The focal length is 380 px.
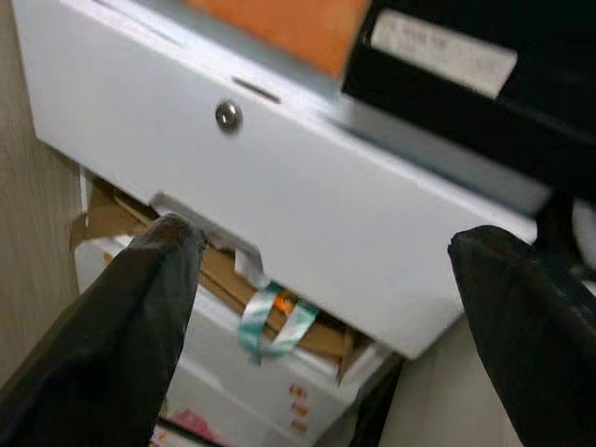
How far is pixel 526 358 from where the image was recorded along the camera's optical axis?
2.73 inches

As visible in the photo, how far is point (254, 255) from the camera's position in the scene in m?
0.336

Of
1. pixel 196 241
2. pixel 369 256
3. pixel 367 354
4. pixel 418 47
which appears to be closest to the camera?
pixel 196 241

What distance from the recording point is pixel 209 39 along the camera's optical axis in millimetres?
264

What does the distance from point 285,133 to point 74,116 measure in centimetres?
20.6

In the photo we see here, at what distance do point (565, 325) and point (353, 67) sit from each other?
173mm

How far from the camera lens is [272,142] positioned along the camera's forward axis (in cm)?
26.0

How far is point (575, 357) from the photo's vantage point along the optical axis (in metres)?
0.058

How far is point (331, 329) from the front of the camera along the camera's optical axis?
39.8 cm

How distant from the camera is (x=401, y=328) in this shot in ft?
0.991

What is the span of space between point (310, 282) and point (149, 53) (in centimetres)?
20.9

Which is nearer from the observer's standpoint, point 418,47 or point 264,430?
point 418,47

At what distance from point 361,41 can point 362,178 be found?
3.22 inches

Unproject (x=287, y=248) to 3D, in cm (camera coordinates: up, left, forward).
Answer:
(-2.4, 0.8, 30.7)

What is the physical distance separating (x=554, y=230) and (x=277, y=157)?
175mm

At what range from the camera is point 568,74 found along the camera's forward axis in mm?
165

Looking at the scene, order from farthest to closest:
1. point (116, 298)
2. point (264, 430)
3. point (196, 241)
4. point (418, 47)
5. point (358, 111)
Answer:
point (264, 430) > point (358, 111) > point (418, 47) > point (196, 241) > point (116, 298)

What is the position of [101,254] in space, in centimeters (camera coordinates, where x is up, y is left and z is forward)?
(-4.5, 24.2, 47.4)

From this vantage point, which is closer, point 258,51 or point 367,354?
point 258,51

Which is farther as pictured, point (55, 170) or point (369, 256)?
point (55, 170)

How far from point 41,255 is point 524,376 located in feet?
1.784

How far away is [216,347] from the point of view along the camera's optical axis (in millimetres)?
477

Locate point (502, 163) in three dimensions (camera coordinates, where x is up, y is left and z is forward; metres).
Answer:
(0.029, -0.106, 0.197)
